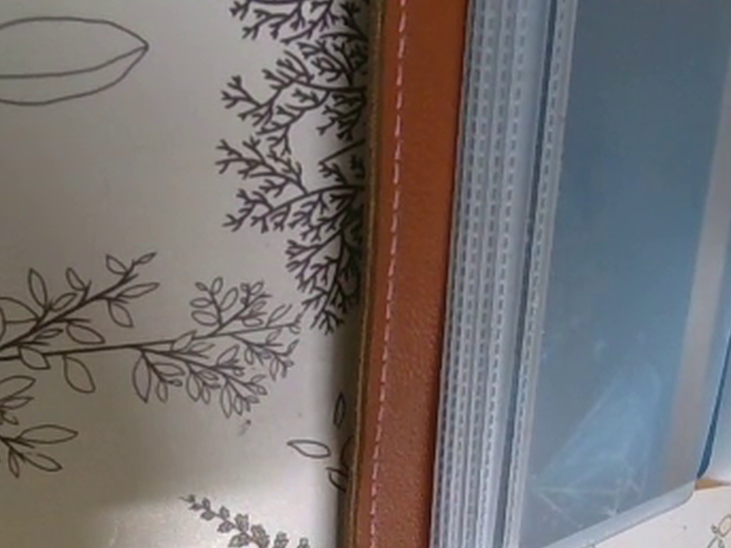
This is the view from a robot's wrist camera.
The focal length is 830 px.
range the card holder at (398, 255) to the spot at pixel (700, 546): 131 mm
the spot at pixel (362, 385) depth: 107 mm
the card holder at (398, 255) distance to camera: 106 mm
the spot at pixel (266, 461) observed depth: 111 mm
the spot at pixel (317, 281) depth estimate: 111 mm
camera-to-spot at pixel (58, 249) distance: 88 mm
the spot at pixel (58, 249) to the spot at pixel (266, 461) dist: 41 mm
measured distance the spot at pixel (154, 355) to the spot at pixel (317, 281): 25 mm
